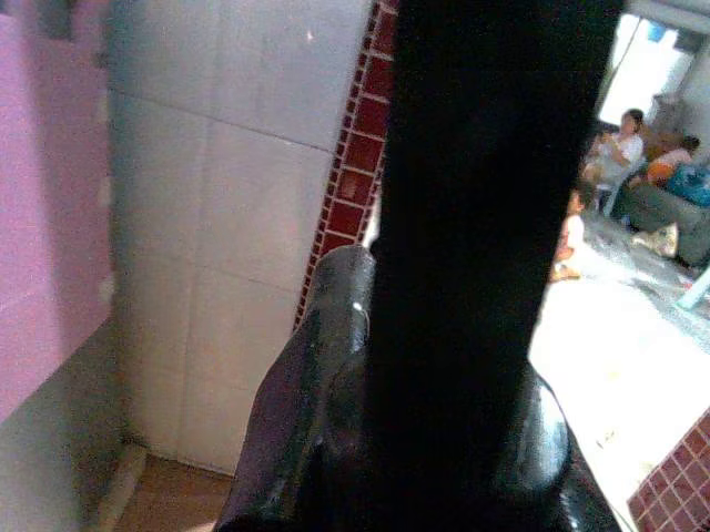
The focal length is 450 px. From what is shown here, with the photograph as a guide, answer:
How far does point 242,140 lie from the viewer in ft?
2.010

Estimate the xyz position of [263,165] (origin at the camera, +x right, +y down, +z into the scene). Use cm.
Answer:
(-13.0, -13.8, 62.6)

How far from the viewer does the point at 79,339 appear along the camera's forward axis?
556 millimetres

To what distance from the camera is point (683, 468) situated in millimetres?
1009

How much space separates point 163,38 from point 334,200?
0.957 ft

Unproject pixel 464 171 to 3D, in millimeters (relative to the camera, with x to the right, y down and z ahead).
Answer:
(13, -11, 54)

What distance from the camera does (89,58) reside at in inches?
17.70

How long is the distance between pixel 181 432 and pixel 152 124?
0.597 m

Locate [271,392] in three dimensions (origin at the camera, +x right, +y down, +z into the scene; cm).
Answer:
(-1.3, 1.9, 6.9)

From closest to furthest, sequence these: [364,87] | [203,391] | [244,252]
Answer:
[364,87], [244,252], [203,391]

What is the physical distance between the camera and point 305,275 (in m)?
0.696

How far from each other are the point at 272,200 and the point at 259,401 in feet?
1.959

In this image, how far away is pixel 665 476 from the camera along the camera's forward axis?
1.051 meters

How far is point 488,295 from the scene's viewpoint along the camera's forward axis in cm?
5.6

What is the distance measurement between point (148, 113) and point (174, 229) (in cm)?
17.1

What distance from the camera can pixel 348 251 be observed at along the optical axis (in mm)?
101

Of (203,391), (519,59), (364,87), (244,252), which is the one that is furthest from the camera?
(203,391)

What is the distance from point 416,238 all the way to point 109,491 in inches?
38.01

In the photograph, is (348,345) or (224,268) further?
(224,268)

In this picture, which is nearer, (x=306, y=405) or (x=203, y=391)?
(x=306, y=405)

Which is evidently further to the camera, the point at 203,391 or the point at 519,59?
the point at 203,391

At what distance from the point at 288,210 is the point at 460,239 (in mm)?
611

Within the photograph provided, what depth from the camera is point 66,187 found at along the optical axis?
459mm
